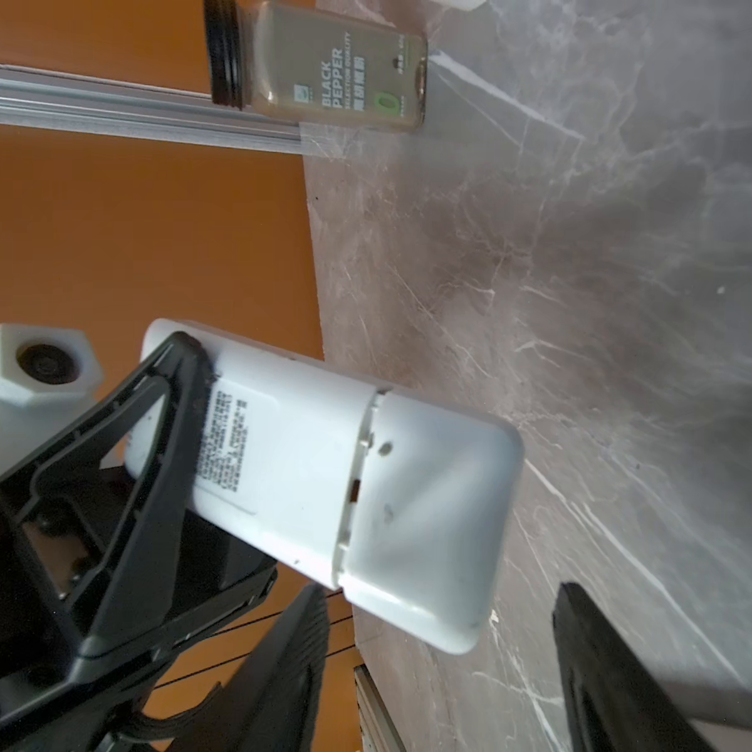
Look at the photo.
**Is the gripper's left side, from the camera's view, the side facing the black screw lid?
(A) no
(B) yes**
B

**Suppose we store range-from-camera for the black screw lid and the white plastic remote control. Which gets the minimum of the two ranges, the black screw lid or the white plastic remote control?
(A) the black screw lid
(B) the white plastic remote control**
B

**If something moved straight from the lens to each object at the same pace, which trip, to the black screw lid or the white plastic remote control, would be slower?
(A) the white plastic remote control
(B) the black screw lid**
B

